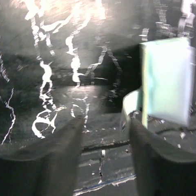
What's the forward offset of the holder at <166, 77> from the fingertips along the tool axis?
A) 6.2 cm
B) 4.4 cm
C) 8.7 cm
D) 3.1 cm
C

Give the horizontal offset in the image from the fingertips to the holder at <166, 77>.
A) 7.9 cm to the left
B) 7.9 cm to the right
B

